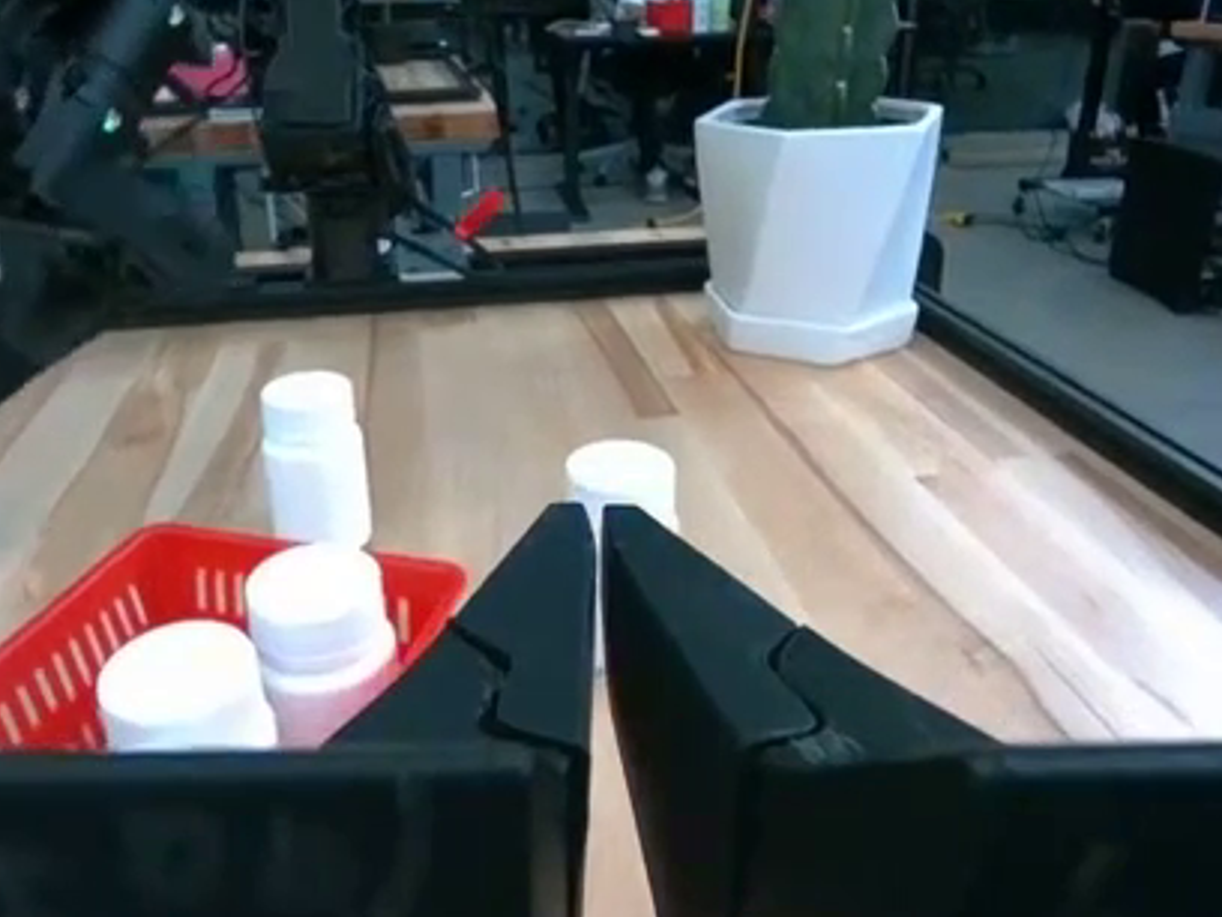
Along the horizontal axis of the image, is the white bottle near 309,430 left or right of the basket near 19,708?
right
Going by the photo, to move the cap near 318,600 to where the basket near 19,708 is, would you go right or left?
left
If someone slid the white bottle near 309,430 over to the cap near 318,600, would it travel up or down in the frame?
down
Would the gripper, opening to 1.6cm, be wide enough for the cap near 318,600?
no
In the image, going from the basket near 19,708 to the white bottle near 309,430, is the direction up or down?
up
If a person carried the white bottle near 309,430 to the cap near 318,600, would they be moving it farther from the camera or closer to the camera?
closer
